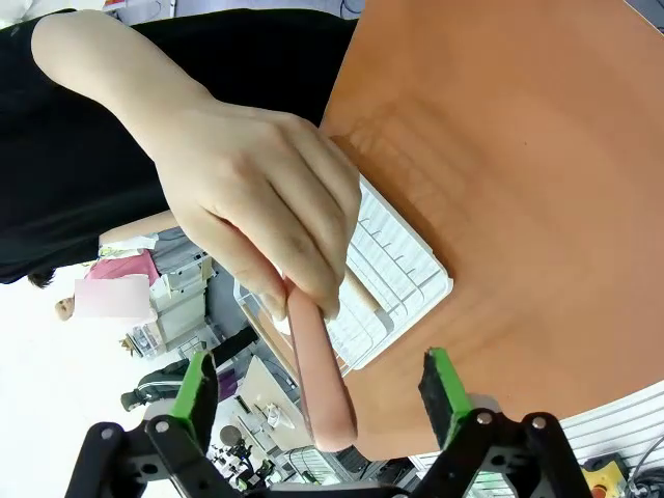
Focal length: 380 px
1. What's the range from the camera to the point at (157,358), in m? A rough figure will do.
4.6 metres
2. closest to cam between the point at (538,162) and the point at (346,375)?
the point at (538,162)
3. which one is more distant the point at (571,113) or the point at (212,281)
the point at (212,281)
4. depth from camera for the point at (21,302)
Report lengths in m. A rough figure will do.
3.4 metres
